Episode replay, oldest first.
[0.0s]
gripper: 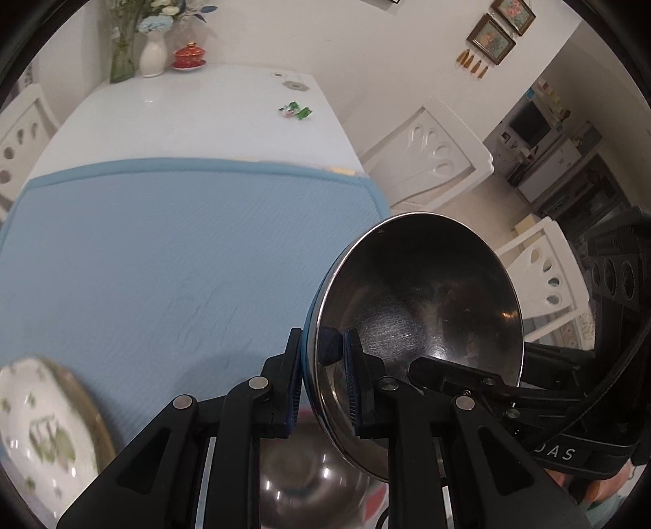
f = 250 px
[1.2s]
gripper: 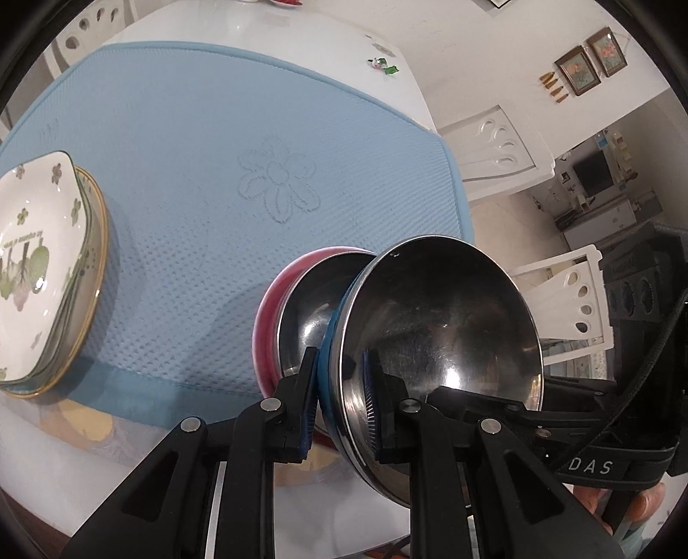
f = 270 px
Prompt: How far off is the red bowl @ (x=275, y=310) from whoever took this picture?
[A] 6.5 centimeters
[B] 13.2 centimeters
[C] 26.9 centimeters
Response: B

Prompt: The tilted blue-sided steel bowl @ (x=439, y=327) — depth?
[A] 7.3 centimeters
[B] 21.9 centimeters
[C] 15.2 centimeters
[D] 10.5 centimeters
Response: C

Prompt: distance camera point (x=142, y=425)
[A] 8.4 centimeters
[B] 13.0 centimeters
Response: B

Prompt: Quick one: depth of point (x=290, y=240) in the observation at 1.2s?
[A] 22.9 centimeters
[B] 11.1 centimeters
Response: A

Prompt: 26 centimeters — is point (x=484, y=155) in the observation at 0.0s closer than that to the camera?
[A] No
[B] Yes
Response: A

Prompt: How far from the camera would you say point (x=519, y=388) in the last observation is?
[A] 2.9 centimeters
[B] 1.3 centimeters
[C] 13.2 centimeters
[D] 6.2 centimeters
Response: C

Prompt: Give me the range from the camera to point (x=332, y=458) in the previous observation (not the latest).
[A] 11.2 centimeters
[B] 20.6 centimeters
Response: B

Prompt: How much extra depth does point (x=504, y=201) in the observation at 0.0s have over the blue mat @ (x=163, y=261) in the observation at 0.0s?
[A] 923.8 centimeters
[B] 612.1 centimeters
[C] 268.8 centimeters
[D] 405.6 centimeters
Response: C

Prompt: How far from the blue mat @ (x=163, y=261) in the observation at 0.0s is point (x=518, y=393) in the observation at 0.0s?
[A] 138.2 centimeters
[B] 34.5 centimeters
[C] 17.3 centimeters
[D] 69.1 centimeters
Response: B

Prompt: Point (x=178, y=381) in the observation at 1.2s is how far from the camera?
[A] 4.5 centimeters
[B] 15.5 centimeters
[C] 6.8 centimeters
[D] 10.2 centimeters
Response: B

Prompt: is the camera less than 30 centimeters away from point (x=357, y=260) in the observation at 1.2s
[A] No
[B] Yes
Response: B

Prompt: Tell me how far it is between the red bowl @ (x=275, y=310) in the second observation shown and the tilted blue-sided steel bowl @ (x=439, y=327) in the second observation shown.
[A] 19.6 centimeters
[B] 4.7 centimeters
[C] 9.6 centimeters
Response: C

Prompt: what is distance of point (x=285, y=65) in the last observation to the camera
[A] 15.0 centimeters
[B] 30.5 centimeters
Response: B

